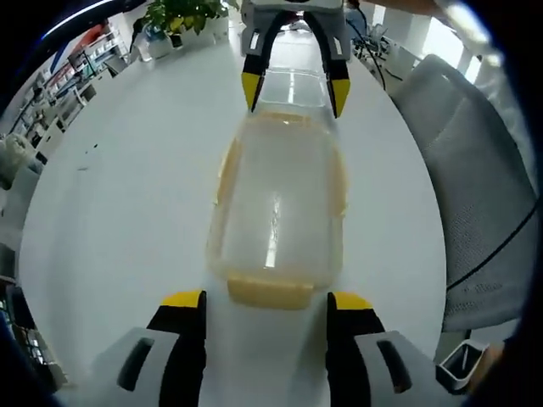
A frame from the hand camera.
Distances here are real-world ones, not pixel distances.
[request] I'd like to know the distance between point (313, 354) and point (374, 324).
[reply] 7.3 cm
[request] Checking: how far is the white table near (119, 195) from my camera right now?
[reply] 16.7 cm
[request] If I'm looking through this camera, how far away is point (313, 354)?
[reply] 10.5 cm
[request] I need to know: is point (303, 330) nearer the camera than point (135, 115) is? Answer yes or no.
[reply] Yes
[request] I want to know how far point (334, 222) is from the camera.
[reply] 14.9 cm
